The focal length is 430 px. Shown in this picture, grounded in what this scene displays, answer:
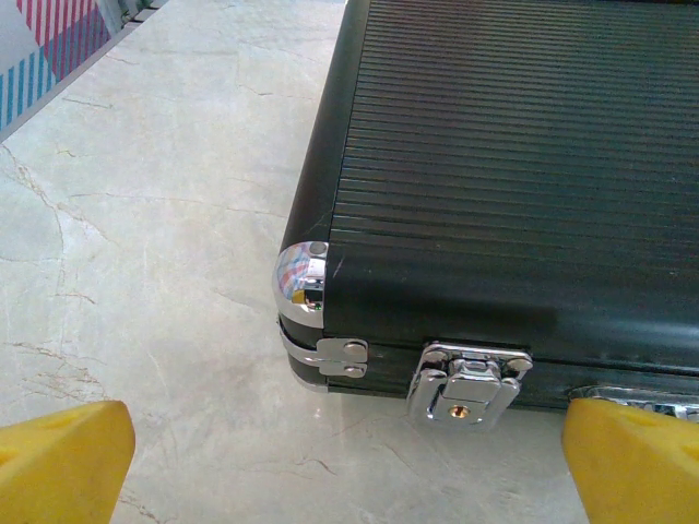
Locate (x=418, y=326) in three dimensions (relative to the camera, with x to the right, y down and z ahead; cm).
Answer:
(1.8, 1.5, 10.2)

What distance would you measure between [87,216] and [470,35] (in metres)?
0.194

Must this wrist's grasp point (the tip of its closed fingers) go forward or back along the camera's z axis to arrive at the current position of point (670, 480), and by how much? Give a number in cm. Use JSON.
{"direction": "back", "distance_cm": 2.8}

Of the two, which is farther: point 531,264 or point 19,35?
point 19,35

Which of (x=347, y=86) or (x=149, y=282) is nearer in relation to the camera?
(x=347, y=86)

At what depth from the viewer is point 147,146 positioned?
0.243m

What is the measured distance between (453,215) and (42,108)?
0.961 ft

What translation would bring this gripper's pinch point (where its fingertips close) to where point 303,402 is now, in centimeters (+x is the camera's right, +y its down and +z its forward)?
(-1.5, 1.4, 5.8)

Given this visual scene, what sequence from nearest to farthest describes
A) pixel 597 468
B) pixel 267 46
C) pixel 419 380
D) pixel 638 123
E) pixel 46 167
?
pixel 597 468 < pixel 419 380 < pixel 638 123 < pixel 46 167 < pixel 267 46

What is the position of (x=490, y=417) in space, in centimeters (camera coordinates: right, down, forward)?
(4.1, 4.3, 11.8)

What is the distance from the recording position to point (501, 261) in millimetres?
101

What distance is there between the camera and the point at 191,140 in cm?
24.7

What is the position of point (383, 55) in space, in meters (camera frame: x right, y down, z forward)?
(0.016, -0.081, 0.165)

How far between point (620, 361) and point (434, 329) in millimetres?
47

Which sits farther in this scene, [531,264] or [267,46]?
[267,46]

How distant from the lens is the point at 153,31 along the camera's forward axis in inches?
13.40

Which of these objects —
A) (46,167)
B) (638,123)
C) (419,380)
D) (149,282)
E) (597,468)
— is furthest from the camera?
(46,167)

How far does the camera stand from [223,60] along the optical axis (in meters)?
0.308

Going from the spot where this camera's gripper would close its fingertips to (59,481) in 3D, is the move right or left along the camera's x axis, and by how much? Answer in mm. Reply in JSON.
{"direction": "left", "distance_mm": 48}

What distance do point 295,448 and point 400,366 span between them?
0.052m

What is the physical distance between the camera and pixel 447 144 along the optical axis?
129 millimetres

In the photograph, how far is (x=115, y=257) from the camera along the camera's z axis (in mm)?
192

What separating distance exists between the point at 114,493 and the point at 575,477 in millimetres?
96

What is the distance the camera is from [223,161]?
0.235m

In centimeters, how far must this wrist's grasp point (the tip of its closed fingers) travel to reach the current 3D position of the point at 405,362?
2.8

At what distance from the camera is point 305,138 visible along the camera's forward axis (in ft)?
0.811

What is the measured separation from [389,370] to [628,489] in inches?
2.31
